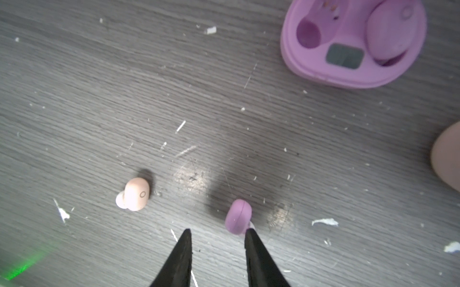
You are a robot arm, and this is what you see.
Depth estimate for the lilac earbud located at column 238, row 215, please. Give it in centimeters. Roughly is fine. Answer in JSON. -> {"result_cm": 10}
Tell me if the lilac earbud located at column 238, row 215 is wider than 3.2 cm. Answer in JSON. -> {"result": false}
What's the distance from my viewpoint to the lilac charging case located at column 333, row 41? Give it in centimeters. Roughly is fine. Answer in JSON. -> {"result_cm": 7}
